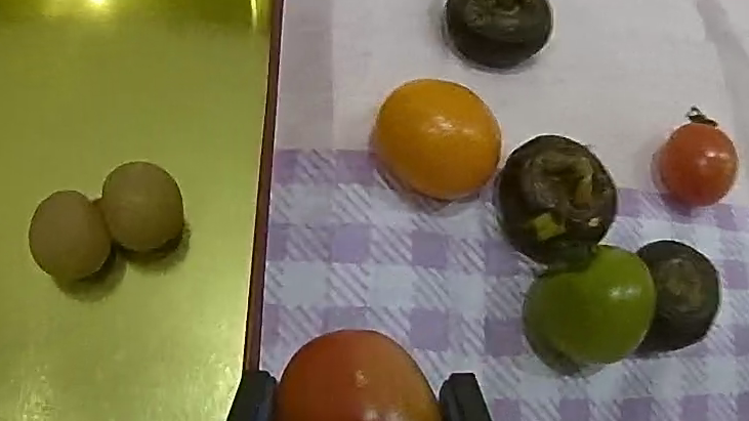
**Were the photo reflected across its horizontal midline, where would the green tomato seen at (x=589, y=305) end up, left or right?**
right

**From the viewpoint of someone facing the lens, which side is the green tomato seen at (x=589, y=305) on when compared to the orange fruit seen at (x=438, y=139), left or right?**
left

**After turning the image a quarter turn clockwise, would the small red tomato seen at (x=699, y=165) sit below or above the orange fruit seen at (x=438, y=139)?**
below

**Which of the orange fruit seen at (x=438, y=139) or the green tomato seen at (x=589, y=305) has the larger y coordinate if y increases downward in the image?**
the green tomato

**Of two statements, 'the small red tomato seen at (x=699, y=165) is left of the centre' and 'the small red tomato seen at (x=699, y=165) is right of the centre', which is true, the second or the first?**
the second

